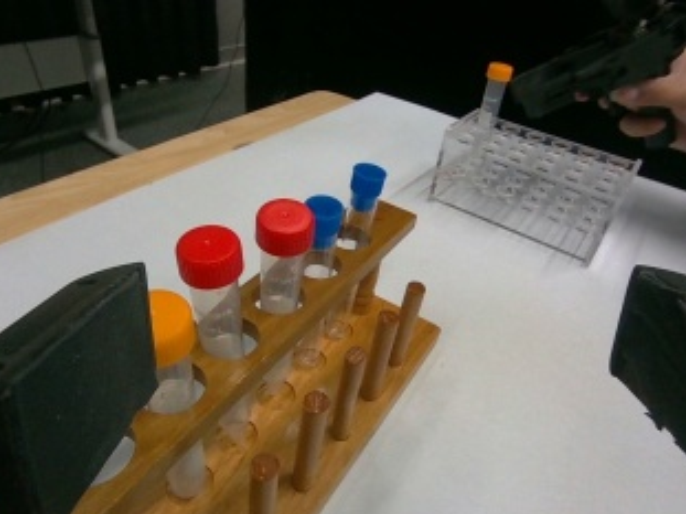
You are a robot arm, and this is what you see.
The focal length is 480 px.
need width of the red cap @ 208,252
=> I'd say 0.019 m.
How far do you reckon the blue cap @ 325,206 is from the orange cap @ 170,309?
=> About 0.081 m apart.
